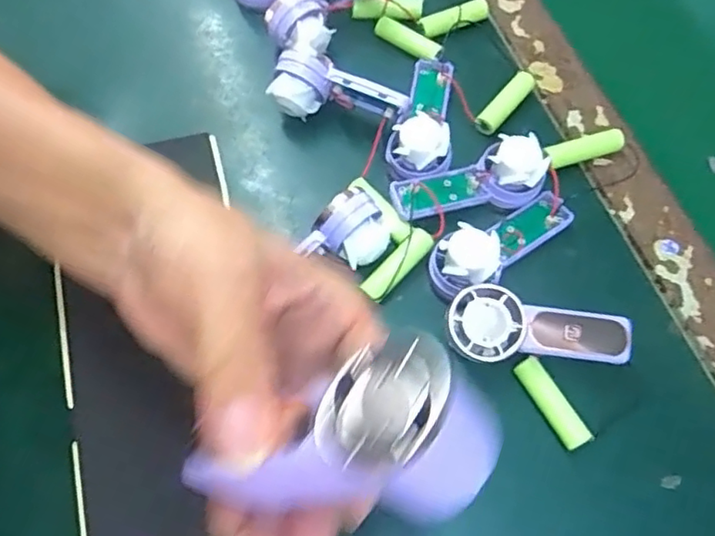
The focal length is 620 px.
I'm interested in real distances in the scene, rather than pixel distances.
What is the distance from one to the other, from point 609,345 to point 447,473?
168mm

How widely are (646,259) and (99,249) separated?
0.983ft

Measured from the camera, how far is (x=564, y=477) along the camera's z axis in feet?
1.033

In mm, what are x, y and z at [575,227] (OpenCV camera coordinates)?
(131, -24, 373)

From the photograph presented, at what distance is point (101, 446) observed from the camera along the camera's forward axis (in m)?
0.326

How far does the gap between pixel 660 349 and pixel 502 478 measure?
0.115 meters

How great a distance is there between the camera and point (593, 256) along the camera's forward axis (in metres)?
0.367

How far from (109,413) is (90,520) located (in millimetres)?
54

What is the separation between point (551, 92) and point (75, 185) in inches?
12.26

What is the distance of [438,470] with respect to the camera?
0.187 metres

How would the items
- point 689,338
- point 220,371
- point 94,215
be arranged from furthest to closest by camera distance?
point 689,338
point 94,215
point 220,371

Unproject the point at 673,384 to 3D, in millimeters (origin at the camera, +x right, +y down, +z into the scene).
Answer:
(171, 63, 335)

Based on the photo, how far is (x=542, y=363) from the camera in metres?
0.332

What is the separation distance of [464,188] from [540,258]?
2.45 inches

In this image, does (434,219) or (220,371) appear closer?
(220,371)

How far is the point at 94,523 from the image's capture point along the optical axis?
0.307 meters

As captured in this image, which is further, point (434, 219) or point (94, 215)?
point (434, 219)

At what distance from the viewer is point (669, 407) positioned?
32.9 cm

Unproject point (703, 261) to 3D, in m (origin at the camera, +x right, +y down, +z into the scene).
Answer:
(0.202, -0.004, 0.361)

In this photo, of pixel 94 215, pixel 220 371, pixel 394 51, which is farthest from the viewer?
pixel 394 51

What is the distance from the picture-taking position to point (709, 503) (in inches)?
12.18

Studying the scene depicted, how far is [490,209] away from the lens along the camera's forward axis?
1.247 feet

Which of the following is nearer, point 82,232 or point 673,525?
point 82,232
